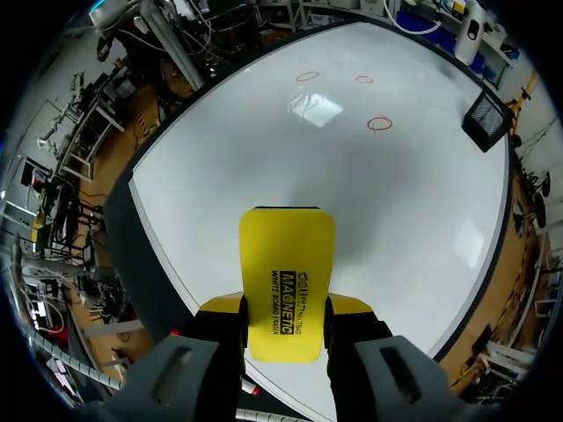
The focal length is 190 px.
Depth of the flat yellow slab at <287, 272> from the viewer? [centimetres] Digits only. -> 9.0
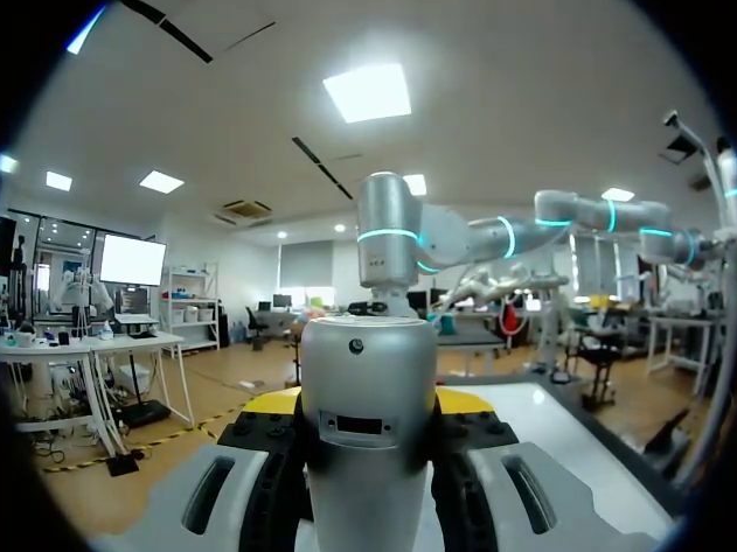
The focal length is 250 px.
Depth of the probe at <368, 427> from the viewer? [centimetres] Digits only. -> 6.9
